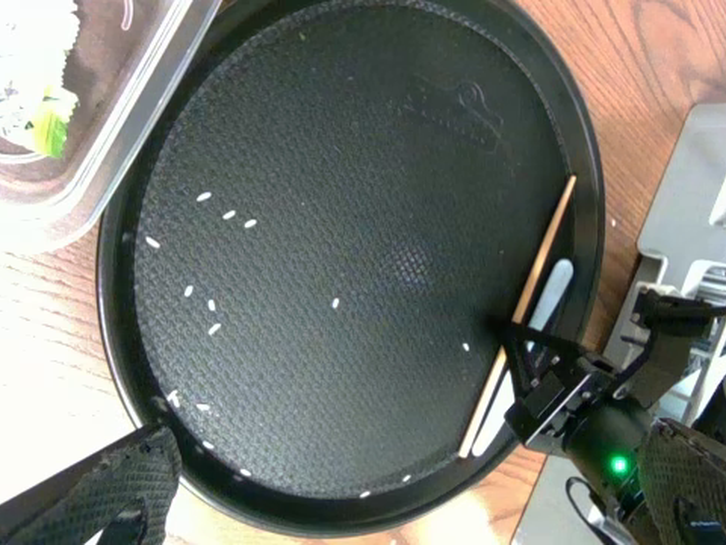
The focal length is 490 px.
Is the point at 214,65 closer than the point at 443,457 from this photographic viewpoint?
Yes

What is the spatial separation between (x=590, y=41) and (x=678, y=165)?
0.17 m

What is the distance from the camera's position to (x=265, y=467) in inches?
11.94

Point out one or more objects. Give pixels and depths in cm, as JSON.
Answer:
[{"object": "yellow wrapper", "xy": [53, 129], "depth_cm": 19.7}]

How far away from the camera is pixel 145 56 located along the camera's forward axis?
0.21 meters

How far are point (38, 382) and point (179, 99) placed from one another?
14.7cm

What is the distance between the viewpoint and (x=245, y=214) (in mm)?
267

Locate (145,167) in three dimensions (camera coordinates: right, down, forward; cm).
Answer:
(-9.9, -4.8, 23.5)

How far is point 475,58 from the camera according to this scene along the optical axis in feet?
1.03

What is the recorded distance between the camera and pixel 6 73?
199mm

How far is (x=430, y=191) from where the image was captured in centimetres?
32.2

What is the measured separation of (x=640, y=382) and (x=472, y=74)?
225 millimetres

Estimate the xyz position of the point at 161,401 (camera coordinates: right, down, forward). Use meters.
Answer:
(-0.103, 0.066, 0.262)

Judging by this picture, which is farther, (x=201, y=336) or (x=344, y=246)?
(x=344, y=246)

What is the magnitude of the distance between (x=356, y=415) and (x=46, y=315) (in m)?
0.18

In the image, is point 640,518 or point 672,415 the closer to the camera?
point 640,518

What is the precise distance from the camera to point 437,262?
33.7 centimetres

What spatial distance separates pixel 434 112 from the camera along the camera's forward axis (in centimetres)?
31.1
